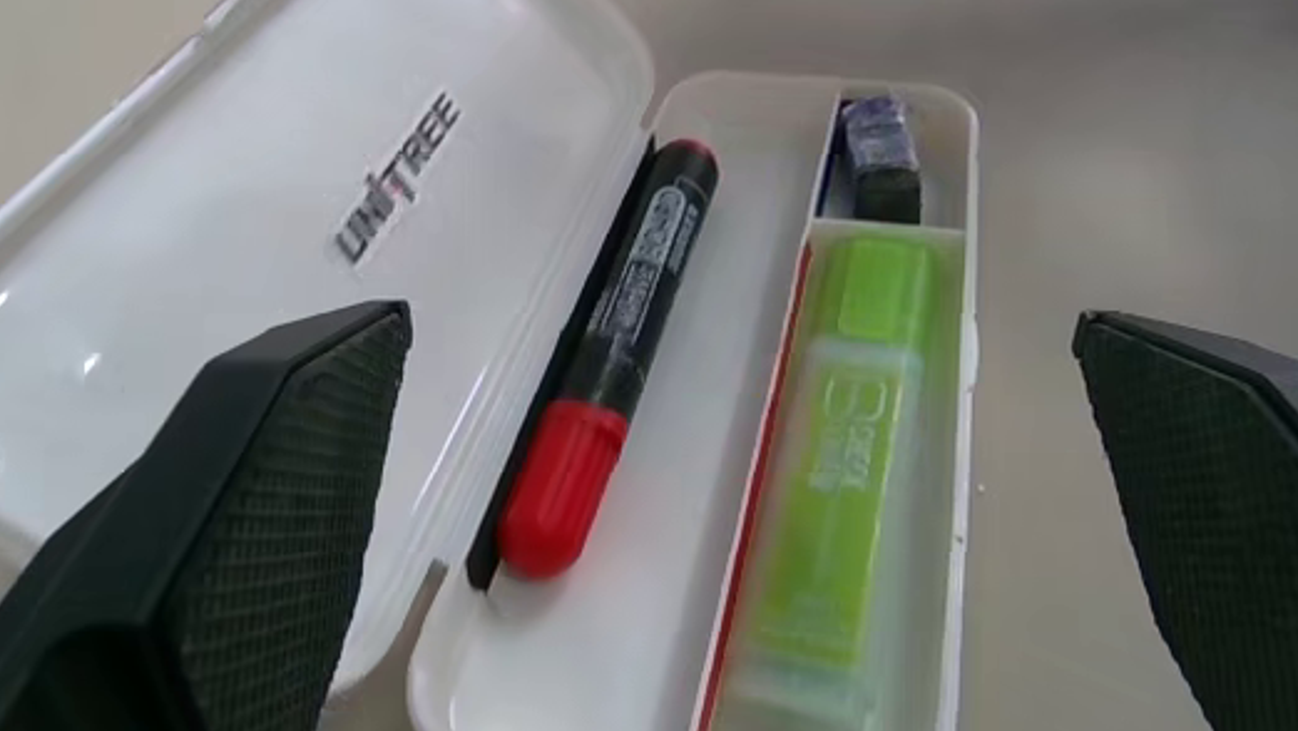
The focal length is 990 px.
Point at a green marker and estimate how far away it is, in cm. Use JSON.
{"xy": [844, 448], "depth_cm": 18.9}
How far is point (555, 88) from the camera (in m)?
0.259
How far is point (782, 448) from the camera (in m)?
0.194
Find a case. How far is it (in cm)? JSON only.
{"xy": [401, 118], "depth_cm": 21.2}
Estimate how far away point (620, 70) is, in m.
0.282
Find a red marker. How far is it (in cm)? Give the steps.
Pixel: (573, 453)
Edges: (578, 347), (646, 374)
Apparent size = √((646 - 578)² + (374 - 347)²) = 73 px
Real size ≈ 1.5 cm
Depth = focal length × real size / apparent size = 990 × 1.5 / 73 = 20.3 cm
